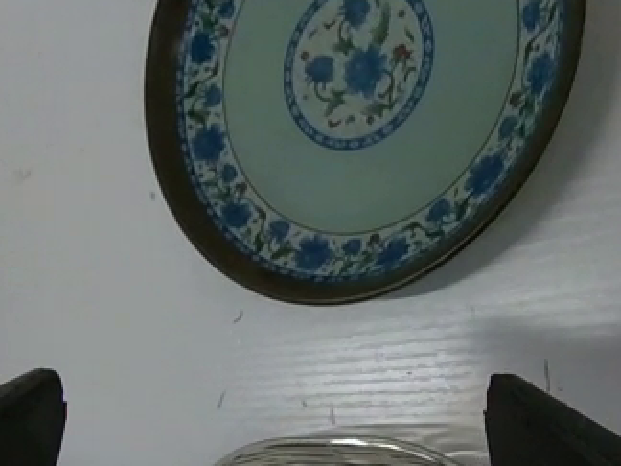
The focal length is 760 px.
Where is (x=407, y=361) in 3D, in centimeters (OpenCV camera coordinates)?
(2.9, 3.8, 22.1)

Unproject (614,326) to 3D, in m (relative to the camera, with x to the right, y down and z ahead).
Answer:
(0.076, 0.024, 0.189)

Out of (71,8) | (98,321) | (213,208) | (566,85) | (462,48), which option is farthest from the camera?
(71,8)

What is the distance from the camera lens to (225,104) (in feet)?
0.868

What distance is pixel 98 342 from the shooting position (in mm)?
301

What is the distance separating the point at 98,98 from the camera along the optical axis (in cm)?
31.0

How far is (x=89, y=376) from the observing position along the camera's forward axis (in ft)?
0.994

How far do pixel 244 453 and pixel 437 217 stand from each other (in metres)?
0.108

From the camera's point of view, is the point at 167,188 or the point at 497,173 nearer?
the point at 497,173

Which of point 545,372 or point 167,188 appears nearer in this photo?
point 545,372

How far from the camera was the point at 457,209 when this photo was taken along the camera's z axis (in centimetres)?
20.6

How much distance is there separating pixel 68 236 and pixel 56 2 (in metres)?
0.102

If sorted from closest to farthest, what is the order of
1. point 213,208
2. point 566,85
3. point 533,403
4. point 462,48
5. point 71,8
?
point 533,403, point 566,85, point 462,48, point 213,208, point 71,8

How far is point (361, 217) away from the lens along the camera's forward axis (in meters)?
0.229

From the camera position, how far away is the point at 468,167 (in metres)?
0.209

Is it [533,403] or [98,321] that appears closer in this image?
[533,403]

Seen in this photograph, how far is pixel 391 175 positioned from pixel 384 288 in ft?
0.114

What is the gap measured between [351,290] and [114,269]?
12.0 cm

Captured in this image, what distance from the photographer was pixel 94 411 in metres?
0.300

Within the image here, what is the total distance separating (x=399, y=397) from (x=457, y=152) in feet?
0.240

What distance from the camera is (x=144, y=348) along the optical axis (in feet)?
0.938

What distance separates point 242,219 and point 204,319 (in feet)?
0.139

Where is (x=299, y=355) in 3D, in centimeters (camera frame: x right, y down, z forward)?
(-0.4, 4.0, 24.4)
